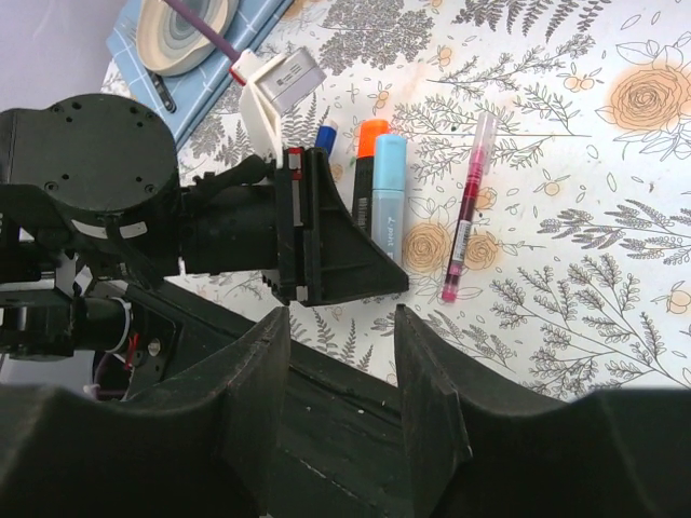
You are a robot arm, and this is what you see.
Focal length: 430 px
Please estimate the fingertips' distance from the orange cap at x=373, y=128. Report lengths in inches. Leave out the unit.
9.6
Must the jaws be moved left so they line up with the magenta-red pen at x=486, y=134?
no
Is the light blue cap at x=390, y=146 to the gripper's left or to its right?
right
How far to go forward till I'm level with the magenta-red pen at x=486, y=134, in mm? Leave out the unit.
193
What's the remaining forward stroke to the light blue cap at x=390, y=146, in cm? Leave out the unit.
19.6
